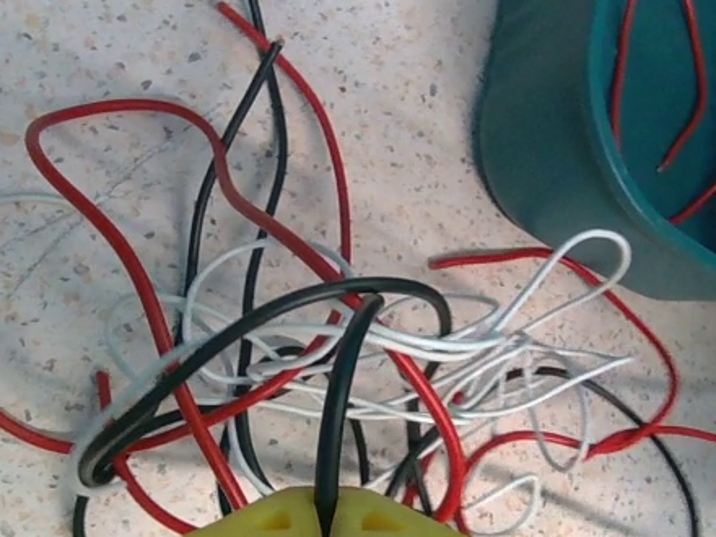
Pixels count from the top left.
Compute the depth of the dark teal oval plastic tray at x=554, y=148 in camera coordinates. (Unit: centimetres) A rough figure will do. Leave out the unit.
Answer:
21
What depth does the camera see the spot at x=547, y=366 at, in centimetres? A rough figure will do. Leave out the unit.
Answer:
26
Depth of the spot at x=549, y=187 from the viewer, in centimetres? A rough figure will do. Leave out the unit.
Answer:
22
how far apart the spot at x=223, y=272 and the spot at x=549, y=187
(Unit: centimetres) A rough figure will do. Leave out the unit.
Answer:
11
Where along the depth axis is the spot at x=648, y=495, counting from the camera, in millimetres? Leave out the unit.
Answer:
285
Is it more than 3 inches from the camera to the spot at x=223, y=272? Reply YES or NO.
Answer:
YES
